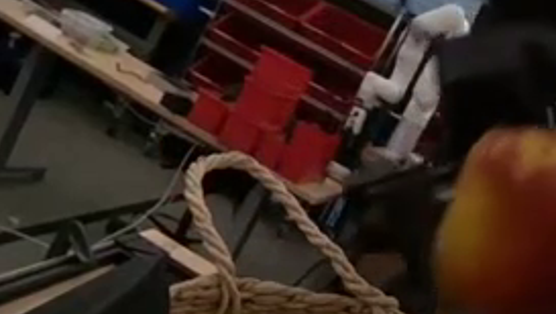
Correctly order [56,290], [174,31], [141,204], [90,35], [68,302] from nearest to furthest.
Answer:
[68,302], [56,290], [90,35], [141,204], [174,31]

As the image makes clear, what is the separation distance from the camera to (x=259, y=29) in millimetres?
4710

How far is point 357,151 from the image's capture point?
8.378 feet

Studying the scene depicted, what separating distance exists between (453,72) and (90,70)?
2476 millimetres

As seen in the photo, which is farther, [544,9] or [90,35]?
[90,35]

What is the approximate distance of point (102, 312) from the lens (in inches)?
3.36

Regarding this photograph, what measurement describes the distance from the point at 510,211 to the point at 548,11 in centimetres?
17.7

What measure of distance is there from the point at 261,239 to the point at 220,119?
54.83 inches

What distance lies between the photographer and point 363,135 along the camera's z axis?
2543 mm

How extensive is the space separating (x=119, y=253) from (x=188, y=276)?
106 mm

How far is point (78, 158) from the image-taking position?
4.335m

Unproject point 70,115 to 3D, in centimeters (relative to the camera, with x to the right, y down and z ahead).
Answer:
(-154.3, -30.9, 515.4)

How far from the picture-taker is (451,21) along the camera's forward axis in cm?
239.9

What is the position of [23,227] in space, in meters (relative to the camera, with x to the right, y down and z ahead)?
(-1.130, 0.318, 3.074)

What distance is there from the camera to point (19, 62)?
4.780m

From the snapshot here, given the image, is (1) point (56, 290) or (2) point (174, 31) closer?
(1) point (56, 290)

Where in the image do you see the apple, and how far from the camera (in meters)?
[524, 219], 0.268 meters

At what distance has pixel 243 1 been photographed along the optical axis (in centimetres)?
471.9
